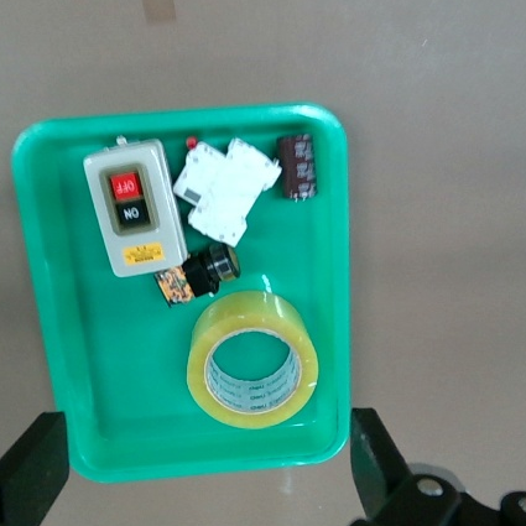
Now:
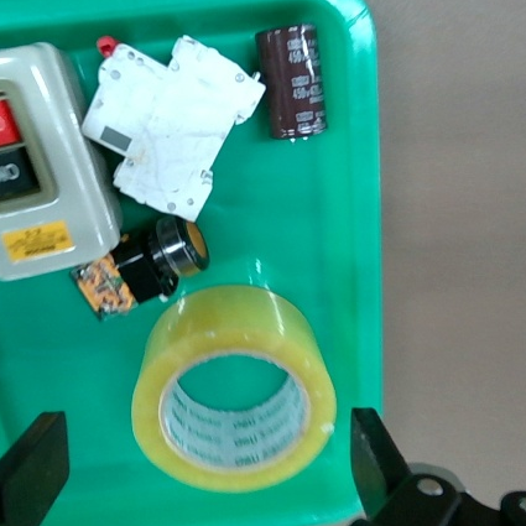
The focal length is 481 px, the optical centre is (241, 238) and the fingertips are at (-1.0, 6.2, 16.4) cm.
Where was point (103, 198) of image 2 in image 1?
[181, 230]
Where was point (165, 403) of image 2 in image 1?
[208, 362]
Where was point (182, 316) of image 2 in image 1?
[221, 307]
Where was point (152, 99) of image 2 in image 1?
[215, 174]
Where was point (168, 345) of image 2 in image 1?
[213, 324]
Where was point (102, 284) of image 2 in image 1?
[173, 283]
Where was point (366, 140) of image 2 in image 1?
[340, 202]
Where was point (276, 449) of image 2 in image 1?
[278, 400]
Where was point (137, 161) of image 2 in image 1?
[204, 209]
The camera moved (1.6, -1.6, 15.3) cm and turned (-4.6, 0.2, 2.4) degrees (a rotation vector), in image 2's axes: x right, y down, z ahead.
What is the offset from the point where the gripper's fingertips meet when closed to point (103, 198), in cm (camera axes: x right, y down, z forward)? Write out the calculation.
In image 1: (181, 230)
Lens distortion: small
With the camera's turn undone = (181, 230) rotated by (4.6, -0.2, -2.4) degrees = (178, 194)
Disparity in x = 178 − 103 = 75 px
Pixels from centre = 178 − 241 = -63 px
Depth = (focal length × move right − pixels from centre × move ahead) ÷ disparity = (481 × 1.6 − (-63) × 15.3) ÷ 75 = (769.6 − (-963.9)) ÷ 75 = 1733.5 ÷ 75 = 23.1 cm
Right of the camera = (x − centre x) × depth ÷ focal length = (103 − 241) × 23.1 ÷ 481 = -6.6 cm
Down from the camera = (y − centre y) × depth ÷ focal length = (198 − 238) × 23.1 ÷ 481 = -1.9 cm
From the fingertips = (right, down, depth) − fingertips = (-6.6, -1.9, 23.1) − (-1.0, 6.2, 16.4) = (-5.6, -8.1, 6.7) cm
Between the fingers? no
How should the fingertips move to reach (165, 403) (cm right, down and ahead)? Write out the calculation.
In image 1: (208, 362)
Lens distortion: small
With the camera's turn undone = (208, 362) rotated by (4.6, -0.2, -2.4) degrees = (211, 323)
Disparity in y = 323 − 403 = -80 px
Pixels from centre = 323 − 238 = 85 px
Depth = (focal length × move down − pixels from centre × move ahead) ÷ disparity = (481 × (-1.6) − 85 × 15.3) ÷ (-80) = (-769.6 − 1300.5) ÷ (-80) = -2070.1 ÷ (-80) = 25.9 cm
Right of the camera = (x − centre x) × depth ÷ focal length = (165 − 241) × 25.9 ÷ 481 = -4.1 cm
Down from the camera = (y − centre y) × depth ÷ focal length = (403 − 238) × 25.9 ÷ 481 = 8.9 cm
From the fingertips = (right, down, depth) − fingertips = (-4.1, 8.9, 25.9) − (-1.0, 6.2, 16.4) = (-3.1, 2.7, 9.5) cm
Between the fingers? no
